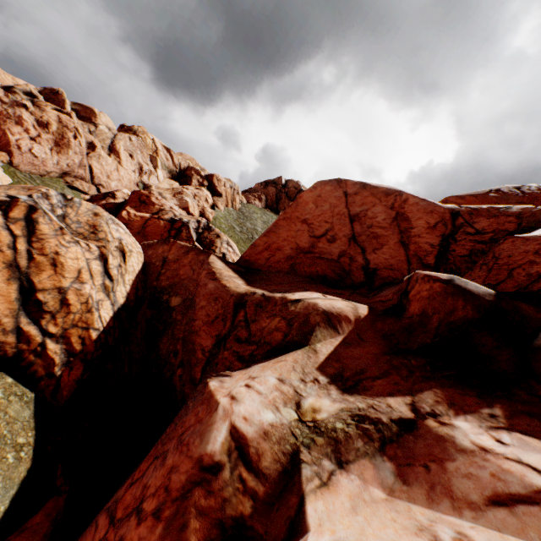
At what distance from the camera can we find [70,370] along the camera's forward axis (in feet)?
36.7

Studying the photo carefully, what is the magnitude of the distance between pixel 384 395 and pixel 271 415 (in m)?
3.42

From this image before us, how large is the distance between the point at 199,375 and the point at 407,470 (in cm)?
906

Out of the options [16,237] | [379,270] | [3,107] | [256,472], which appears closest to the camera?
[256,472]

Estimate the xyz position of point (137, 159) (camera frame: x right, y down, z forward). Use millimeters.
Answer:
(-17380, -14511, 35312)

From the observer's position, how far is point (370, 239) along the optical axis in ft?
68.5

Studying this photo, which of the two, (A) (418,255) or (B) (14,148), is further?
(B) (14,148)

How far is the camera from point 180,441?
6.46 metres

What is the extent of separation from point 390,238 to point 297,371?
597 inches

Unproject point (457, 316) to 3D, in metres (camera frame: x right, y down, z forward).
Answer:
(6.85, 1.68, 9.89)

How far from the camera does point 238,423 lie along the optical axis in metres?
6.23

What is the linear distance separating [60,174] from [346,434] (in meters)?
28.2

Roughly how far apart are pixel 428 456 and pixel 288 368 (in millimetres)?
3924

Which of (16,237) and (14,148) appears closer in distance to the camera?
(16,237)

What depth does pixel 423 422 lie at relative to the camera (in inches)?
263

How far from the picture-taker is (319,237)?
22.5 metres

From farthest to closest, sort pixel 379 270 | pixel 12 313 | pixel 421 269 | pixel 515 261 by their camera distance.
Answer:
pixel 379 270 > pixel 421 269 > pixel 515 261 > pixel 12 313

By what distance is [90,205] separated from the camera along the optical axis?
15.1m

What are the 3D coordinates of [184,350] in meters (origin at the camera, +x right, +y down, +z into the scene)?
(-4.35, 4.05, 13.71)

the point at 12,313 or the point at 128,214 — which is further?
the point at 128,214

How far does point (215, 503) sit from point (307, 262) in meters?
17.7

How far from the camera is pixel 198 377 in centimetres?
1239

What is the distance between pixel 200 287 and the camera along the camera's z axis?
14508 millimetres
